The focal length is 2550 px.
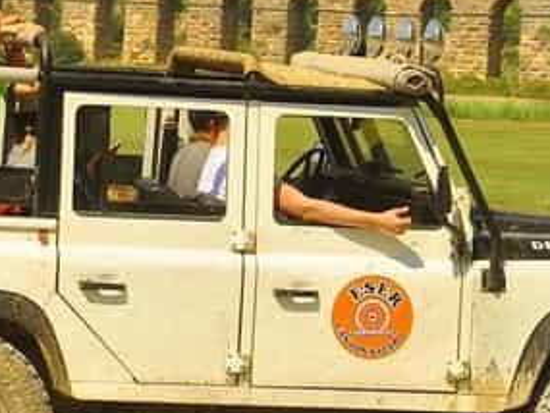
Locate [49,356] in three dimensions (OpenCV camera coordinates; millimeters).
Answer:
(-921, 611, 10416)

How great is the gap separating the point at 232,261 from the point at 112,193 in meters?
0.57

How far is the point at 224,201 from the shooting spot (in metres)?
10.7

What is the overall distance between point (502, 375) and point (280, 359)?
996mm

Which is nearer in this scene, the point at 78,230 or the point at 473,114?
the point at 78,230

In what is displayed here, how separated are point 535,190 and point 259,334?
23.2 meters

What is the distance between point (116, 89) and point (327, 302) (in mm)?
1251

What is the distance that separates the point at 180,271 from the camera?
10.5m

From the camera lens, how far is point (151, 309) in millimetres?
10501

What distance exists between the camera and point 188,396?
417 inches

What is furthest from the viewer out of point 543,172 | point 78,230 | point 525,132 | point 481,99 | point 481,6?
point 481,6

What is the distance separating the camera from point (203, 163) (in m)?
10.8

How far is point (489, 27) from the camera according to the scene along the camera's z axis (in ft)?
259

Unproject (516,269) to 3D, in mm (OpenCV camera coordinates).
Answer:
(1028, 267, 10980)

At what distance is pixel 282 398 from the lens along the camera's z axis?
10674mm

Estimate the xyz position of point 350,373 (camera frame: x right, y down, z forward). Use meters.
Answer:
(0.31, 0.70, 10.72)

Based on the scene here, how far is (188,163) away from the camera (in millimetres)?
10839

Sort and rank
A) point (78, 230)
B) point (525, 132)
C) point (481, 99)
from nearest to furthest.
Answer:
point (78, 230) < point (525, 132) < point (481, 99)

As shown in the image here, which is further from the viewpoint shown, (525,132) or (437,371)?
(525,132)

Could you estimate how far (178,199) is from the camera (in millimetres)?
10725

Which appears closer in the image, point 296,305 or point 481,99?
point 296,305

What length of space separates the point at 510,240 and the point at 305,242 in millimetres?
939

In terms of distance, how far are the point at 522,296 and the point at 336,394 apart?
0.92 m
